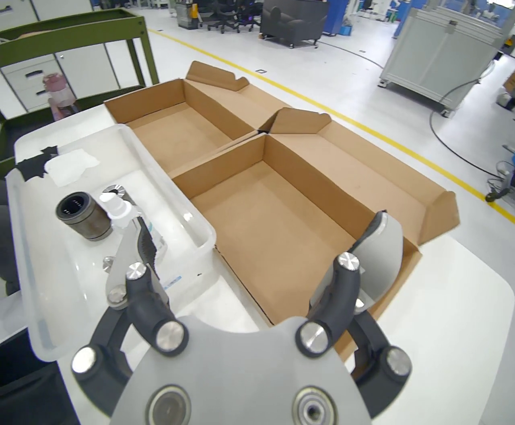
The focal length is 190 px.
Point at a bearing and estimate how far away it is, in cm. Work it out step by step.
Position in the image: (82, 215)
Edge pixels: (63, 198), (108, 234)
Size in pixels = √((108 − 63)² + (234 − 198)²) = 58 px
Physical size ≈ 8.3 cm
Distance = focal length × physical size ÷ size in pixels = 190 × 8.3 ÷ 58 = 27.2 cm
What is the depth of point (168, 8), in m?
4.232
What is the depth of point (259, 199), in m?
0.373
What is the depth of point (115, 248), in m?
0.310
